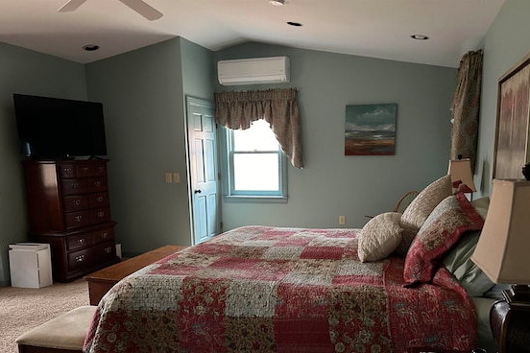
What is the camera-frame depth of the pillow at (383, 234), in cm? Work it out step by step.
Edge pixels: (380, 213), (380, 260)
Real span across the view ≈ 25.7 cm
Span in the image = 260 − 213 = 47 px
Focal length ≈ 450 px
Depth = focal length × real span ÷ span in the image = 450 × 25.7 ÷ 47 = 246.1 cm
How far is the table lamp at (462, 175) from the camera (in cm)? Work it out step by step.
Edge pixels: (470, 159), (470, 190)
Real span across the view ≈ 24.1 cm
Span in the image = 190 − 159 = 31 px
Depth = focal length × real span ÷ span in the image = 450 × 24.1 ÷ 31 = 349.8 cm
